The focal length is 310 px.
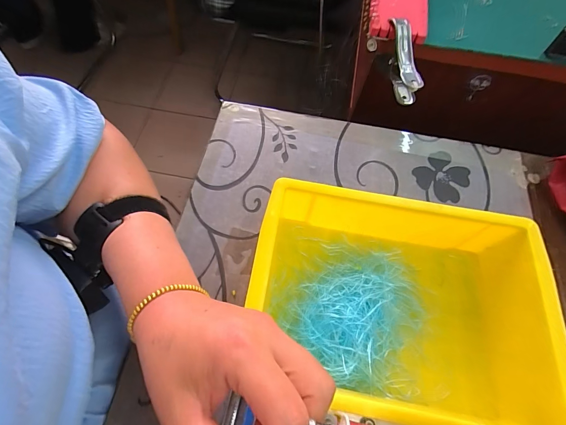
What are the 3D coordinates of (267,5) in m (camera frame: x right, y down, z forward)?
(-0.051, -0.659, 0.966)

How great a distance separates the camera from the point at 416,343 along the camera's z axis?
308 mm

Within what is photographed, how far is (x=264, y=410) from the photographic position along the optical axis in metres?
0.151

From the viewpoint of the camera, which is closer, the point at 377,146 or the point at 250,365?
the point at 250,365

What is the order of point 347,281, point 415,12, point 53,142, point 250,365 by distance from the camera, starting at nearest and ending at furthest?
point 250,365 → point 53,142 → point 347,281 → point 415,12

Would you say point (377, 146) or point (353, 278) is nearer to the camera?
point (353, 278)

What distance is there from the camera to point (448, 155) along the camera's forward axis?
419mm

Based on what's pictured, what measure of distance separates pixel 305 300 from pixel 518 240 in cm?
20.5

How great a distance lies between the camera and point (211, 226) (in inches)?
13.92

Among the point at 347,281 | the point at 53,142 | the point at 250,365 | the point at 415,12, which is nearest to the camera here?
the point at 250,365

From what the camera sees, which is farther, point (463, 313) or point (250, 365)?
point (463, 313)

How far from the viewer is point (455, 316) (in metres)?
0.330

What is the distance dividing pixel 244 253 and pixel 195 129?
1.198 meters

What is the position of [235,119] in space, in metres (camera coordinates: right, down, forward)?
(-0.066, -0.129, 0.422)

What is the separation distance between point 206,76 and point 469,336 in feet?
4.504

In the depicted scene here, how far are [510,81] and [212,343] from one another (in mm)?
516

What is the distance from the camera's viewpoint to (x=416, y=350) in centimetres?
30.6

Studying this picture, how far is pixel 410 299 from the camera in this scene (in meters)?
0.323

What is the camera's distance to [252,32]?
1706 millimetres

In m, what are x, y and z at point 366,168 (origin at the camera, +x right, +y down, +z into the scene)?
(0.105, -0.056, 0.403)

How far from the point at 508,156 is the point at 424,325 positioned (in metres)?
0.266

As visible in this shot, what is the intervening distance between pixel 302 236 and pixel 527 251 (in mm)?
204

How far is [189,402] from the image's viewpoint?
0.166 metres
